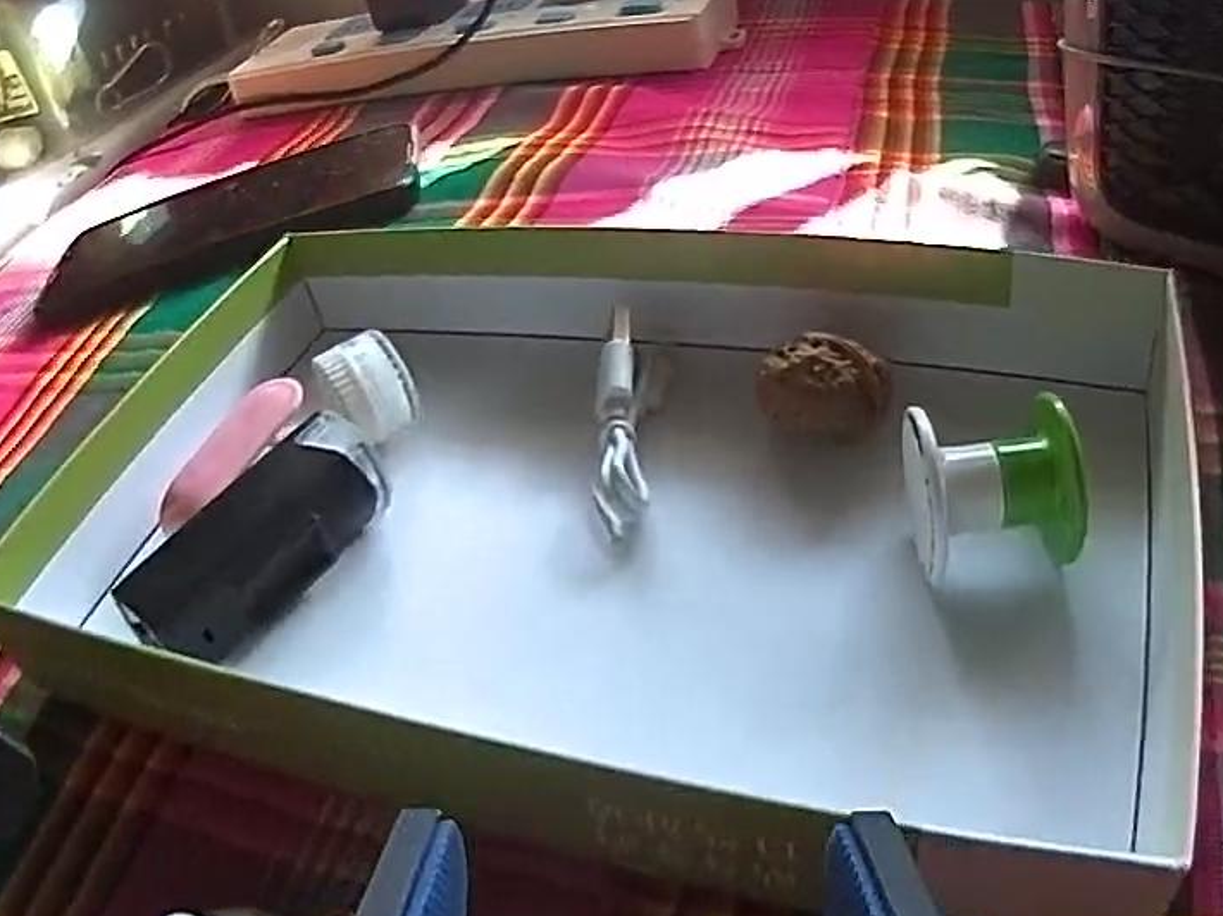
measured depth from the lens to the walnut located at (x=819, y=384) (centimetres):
22
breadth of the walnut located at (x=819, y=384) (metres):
0.03
